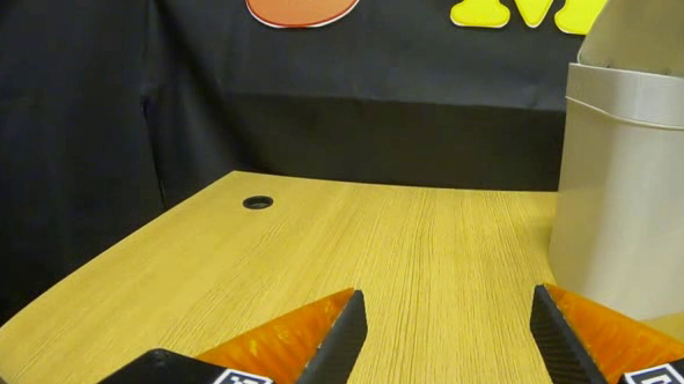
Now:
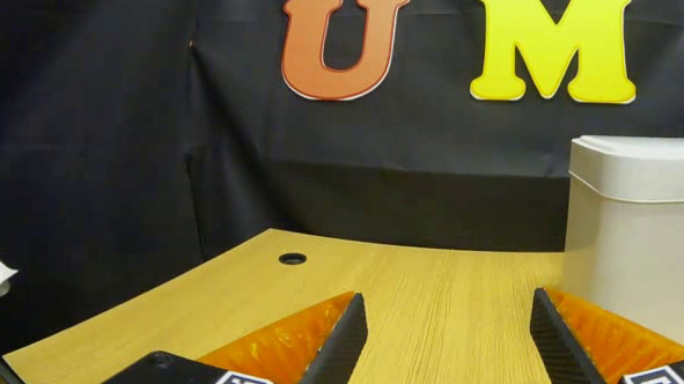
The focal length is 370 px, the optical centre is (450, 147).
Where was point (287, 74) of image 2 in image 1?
[251, 2]
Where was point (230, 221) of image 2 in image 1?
[191, 166]
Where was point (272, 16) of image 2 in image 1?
out of view
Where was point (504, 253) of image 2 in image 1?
[486, 192]
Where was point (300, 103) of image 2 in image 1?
[264, 32]
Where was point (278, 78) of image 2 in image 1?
[242, 7]
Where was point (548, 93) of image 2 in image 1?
[533, 21]
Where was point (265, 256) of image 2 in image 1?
[228, 201]
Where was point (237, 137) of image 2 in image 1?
[198, 74]
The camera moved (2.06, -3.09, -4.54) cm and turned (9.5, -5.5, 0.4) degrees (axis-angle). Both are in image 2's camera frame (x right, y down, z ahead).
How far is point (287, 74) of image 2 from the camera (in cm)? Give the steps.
In image 1: (251, 2)
Lens distortion: too large to triangulate
Depth by eye ≈ 70.3 cm
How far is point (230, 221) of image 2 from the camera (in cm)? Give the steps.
In image 1: (191, 166)
Lens distortion: too large to triangulate
Depth by eye ≈ 73.6 cm
